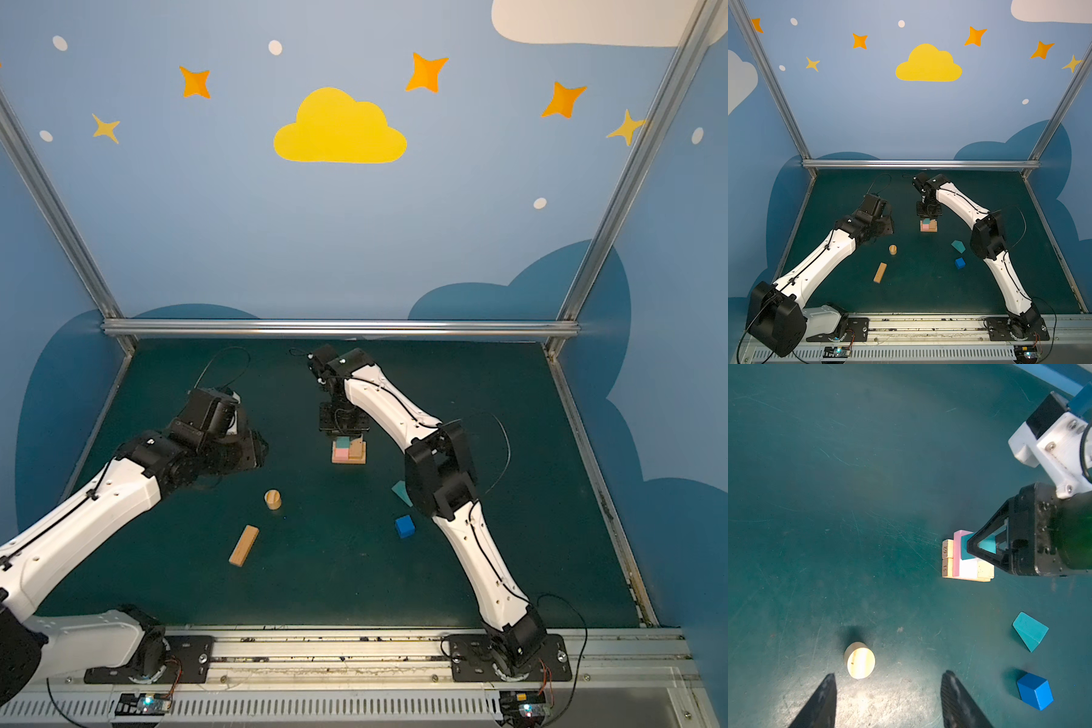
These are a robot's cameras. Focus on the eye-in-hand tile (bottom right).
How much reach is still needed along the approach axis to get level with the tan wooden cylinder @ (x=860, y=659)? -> about 8.9 centimeters
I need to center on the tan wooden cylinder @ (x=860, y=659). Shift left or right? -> left
